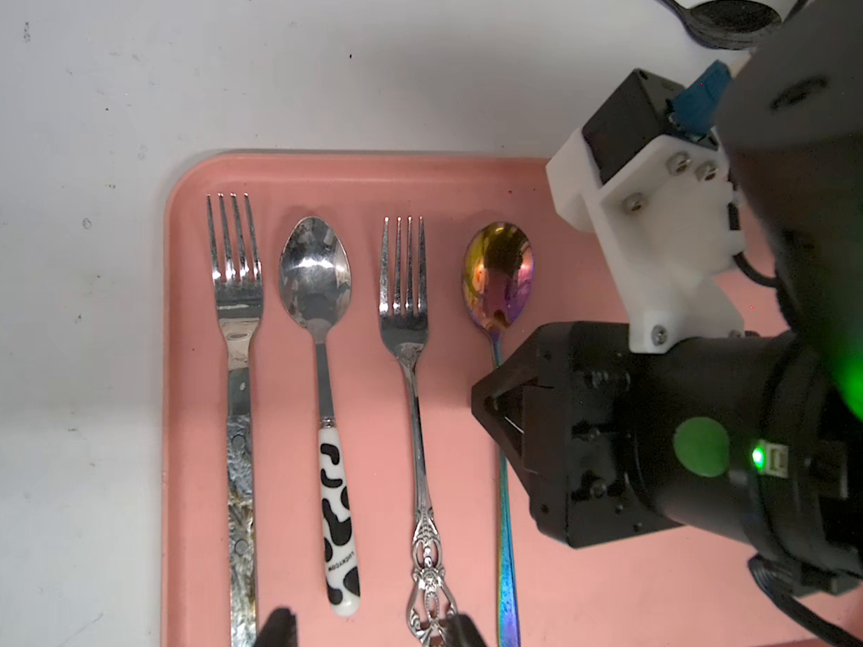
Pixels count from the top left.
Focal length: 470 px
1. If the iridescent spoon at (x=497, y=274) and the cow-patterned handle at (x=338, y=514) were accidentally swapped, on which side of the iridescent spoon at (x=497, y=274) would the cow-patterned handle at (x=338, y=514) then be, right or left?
Right.
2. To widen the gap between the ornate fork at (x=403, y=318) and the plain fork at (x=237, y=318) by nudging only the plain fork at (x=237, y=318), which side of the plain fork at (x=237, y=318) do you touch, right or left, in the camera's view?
Right.
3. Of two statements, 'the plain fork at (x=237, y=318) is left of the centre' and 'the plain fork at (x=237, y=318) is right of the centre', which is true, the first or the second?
The first.
